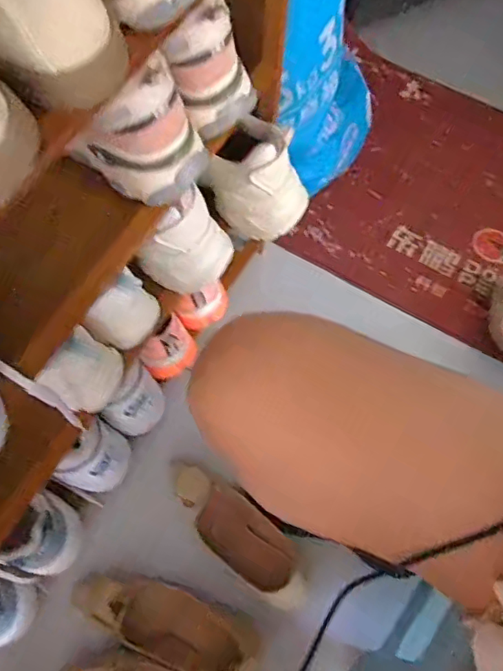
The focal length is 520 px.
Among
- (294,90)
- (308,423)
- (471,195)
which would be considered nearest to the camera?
(308,423)

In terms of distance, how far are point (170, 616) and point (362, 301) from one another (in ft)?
1.78

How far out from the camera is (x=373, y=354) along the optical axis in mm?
375

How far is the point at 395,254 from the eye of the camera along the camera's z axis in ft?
2.94

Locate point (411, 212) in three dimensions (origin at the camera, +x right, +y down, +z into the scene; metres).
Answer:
(0.277, -0.209, 0.919)

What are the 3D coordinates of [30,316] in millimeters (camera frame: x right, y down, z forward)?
(-210, -15, 498)

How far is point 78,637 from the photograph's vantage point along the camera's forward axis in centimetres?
61.6

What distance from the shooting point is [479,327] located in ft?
2.75

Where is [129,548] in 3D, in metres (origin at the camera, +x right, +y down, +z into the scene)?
(-0.155, 0.275, 0.653)

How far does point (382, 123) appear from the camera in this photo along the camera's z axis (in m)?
1.00

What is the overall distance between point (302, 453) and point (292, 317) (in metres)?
0.10

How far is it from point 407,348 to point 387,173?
338 millimetres

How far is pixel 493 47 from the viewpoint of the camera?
3.404ft

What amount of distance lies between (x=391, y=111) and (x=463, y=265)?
0.35m

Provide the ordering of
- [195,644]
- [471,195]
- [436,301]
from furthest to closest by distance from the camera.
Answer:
1. [471,195]
2. [436,301]
3. [195,644]

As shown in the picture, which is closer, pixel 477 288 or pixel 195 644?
pixel 195 644

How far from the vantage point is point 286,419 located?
0.36 meters

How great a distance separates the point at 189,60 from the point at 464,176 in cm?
68.6

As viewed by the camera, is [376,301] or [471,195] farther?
[471,195]

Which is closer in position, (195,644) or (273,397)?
(273,397)

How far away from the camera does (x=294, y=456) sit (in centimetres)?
34.7

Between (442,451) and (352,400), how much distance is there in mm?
70

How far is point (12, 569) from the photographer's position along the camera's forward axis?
0.60m
